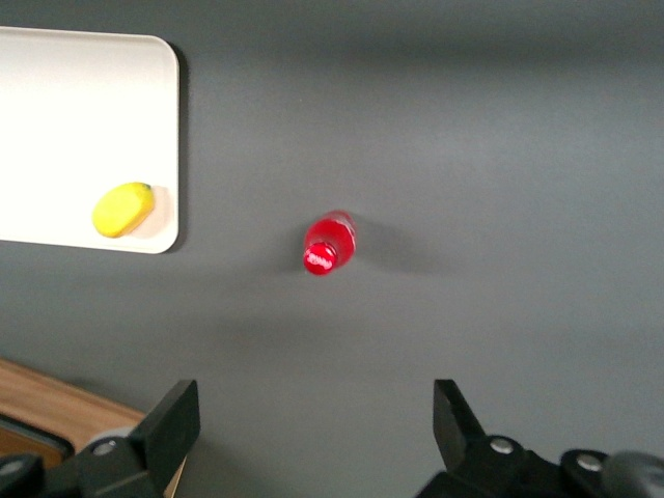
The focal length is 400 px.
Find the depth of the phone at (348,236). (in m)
I don't see the phone anywhere in the frame.
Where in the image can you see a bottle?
(329,245)
